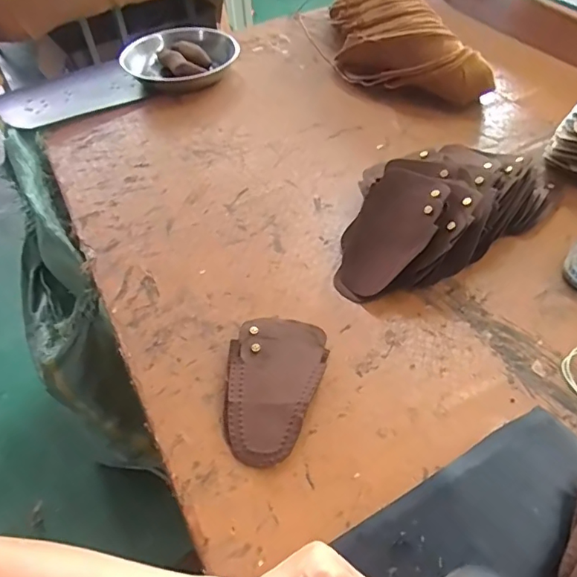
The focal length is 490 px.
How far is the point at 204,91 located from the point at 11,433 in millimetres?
932

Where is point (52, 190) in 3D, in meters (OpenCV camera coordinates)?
(-0.345, -0.143, 0.719)

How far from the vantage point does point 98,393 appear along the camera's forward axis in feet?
2.387

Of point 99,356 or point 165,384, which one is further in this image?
point 99,356

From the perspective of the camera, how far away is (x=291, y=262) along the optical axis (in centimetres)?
57.4

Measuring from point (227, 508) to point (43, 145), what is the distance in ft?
2.069

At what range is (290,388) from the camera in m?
0.448

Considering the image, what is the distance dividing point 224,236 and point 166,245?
73 mm

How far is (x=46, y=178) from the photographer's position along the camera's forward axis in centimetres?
73.0

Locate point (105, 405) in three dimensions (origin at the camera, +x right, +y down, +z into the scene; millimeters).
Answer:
(-283, 181, 758)

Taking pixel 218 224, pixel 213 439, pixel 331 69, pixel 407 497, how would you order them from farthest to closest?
pixel 331 69 > pixel 218 224 > pixel 213 439 > pixel 407 497

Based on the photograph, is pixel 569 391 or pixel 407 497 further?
pixel 569 391

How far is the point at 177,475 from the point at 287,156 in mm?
470

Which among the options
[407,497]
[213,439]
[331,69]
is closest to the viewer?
[407,497]

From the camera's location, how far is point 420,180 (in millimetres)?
541

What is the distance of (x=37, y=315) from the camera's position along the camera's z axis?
0.767 meters

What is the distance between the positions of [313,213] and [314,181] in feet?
0.222

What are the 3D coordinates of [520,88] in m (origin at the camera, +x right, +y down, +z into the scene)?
(0.403, -0.347, 0.854)

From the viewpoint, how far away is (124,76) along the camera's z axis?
86.0cm

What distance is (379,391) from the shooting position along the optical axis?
1.513 ft

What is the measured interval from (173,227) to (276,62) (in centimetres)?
46.3

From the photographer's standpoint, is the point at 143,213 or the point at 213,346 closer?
the point at 213,346

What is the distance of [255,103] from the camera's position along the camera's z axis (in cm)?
82.5
